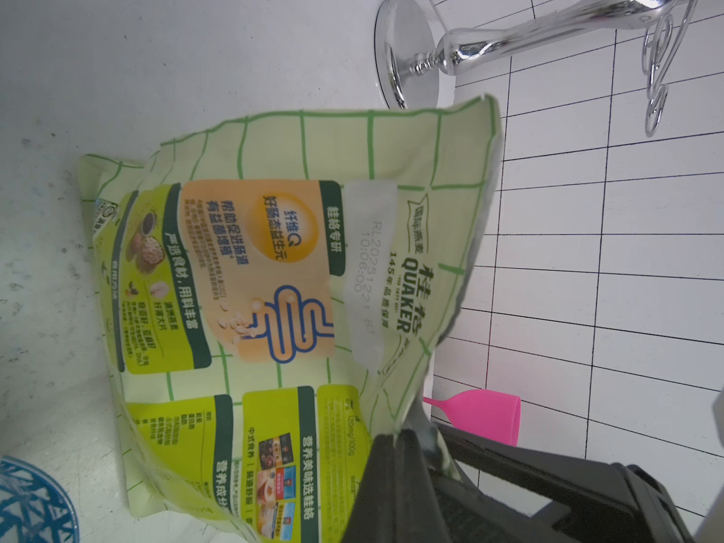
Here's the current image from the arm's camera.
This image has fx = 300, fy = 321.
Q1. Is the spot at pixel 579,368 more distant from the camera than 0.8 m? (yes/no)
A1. No

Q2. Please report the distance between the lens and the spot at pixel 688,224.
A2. 0.408 m

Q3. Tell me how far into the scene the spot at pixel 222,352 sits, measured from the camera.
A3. 0.136 m

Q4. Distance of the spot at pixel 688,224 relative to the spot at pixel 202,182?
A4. 0.605 m

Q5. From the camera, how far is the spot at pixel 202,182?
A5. 0.115 m

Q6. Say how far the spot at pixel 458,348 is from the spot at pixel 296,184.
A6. 0.571 m

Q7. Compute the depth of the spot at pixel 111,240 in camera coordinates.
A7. 0.158 m

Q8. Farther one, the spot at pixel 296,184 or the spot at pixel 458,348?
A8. The spot at pixel 458,348

